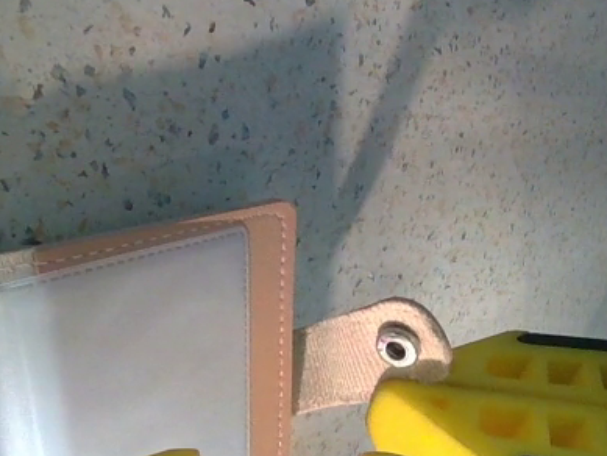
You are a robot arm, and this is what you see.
Operator: Camera-to-spot at (55, 291) range (m)? Round it.
Robot: 0.10 meters
Operator: Camera-to-spot at (161, 96) range (m)? Round it.
Robot: 0.12 meters
Operator: Camera-to-spot at (60, 425) range (m)? Round it.
Robot: 0.11 meters
Operator: Camera-to-spot at (284, 320) range (m)? Round it.
Robot: 0.14 meters
Operator: Camera-to-spot at (315, 295) range (m)? Round it.
Robot: 0.18 meters
Operator: Camera-to-spot at (284, 61) range (m)? Round it.
Robot: 0.15 meters
Operator: what's the real distance the spot at (284, 61) to the spot at (60, 425)
In m, please. Round it.
Robot: 0.09 meters
